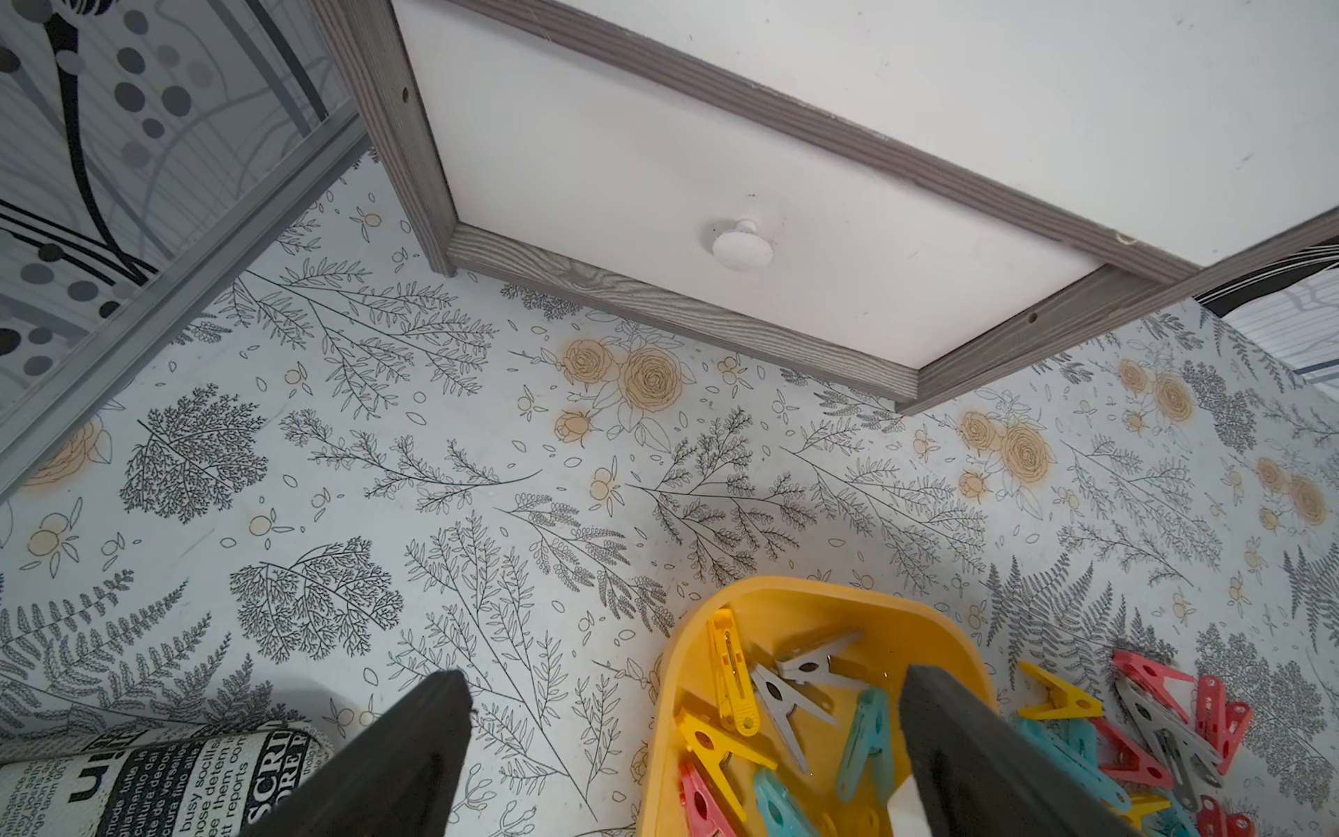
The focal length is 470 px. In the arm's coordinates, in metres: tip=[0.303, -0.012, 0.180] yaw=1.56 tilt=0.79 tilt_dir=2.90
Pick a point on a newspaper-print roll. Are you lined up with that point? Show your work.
Newspaper-print roll: at (146, 776)
Going straight down, the gripper lands at: (605, 617)
Offset right in the picture ≈ -0.172 m
Offset up in the picture ≈ -0.047 m
Picture right, in the arm's axes = (cos(yaw), sin(yaw)) = (cos(1.56), sin(1.56)) = (0.011, 1.000)
Picture up, in the arm's axes = (-sin(yaw), cos(yaw)) = (-1.000, 0.011)
Move = offset right × picture right + offset up × picture up = -0.172 × (0.011, 1.000) + (-0.047) × (-1.000, 0.011) = (0.045, -0.173) m
Target = tip + move = (0.303, -0.012) + (0.045, -0.173) = (0.348, -0.185) m
Length of the move = √(0.045² + (-0.173)²) = 0.179 m
Lined up (within 0.02 m)? 0.179 ≥ 0.02, so no
